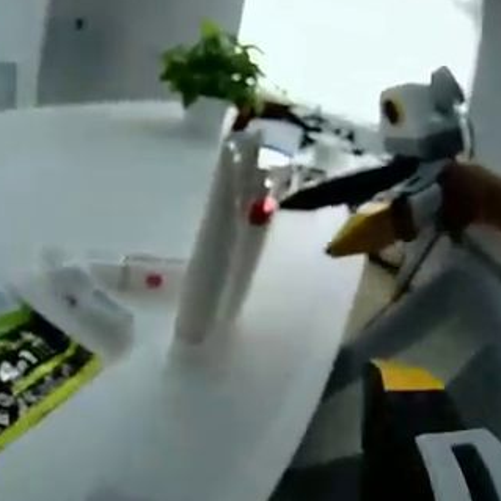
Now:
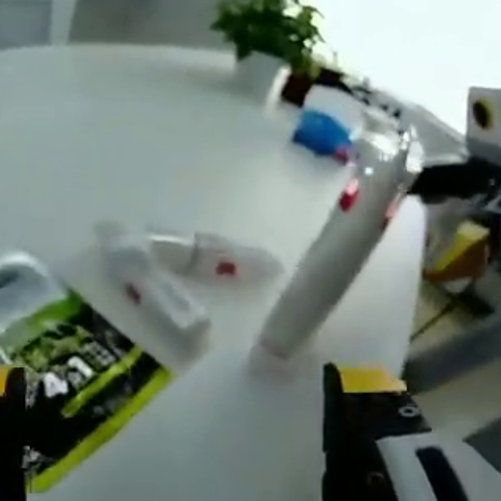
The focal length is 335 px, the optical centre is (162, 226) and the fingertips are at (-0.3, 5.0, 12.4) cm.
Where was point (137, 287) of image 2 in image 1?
[73, 295]
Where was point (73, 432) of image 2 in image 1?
[21, 405]
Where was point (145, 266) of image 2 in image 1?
[83, 280]
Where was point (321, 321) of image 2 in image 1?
[225, 309]
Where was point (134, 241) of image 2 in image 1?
[75, 262]
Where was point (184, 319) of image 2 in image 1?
[110, 317]
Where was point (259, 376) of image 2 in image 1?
[179, 359]
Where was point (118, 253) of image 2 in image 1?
[60, 271]
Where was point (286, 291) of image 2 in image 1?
[182, 288]
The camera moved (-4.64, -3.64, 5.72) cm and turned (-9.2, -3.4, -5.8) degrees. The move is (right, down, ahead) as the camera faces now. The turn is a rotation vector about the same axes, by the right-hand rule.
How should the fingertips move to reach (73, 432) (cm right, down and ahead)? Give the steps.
Match in image 1: (21, 405)
Lens distortion: large, but it mostly cancels out here
Without the rotation = (21, 405) rotated by (9.2, 3.4, 5.8) degrees = (39, 325)
Disparity in y = 325 - 432 = -107 px
Pixels from centre = 325 - 226 = 99 px
Depth = (focal length * move down - pixels from centre * move ahead) / disparity = (335 * (-3.64) - 99 * 5.72) / (-107) = (-1219.4 - 566.28) / (-107) = -1785.68 / (-107) = 16.7 cm
Right of the camera: about -5.3 cm
Down from the camera: about 12.3 cm
Offset = (right, down, depth) - fingertips = (-5.3, 12.3, 16.7) - (-0.3, 5.0, 12.4) = (-5.0, 7.3, 4.3) cm
Would closing now pinch that exact spot? no
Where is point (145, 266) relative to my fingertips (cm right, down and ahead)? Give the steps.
Match in image 1: (83, 280)
Lens distortion: small
Without the rotation = (83, 280) rotated by (9.2, 3.4, 5.8) degrees = (102, 218)
Disparity in y = 218 - 266 = -48 px
Pixels from centre = 218 - 226 = -8 px
Depth = (focal length * move down - pixels from centre * move ahead) / disparity = (335 * (-3.64) - (-8) * 5.72) / (-48) = (-1219.4 - (-45.76)) / (-48) = -1173.64 / (-48) = 24.5 cm
Right of the camera = (x - centre x) * depth / focal length = (145 - 162) * 24.5 / 335 = -1.2 cm
Down from the camera = (y - centre y) * depth / focal length = (266 - 226) * 24.5 / 335 = 2.9 cm
Offset = (right, down, depth) - fingertips = (-1.2, 2.9, 24.5) - (-0.3, 5.0, 12.4) = (-0.9, -2.1, 12.1) cm
Would closing now pinch that exact spot? no
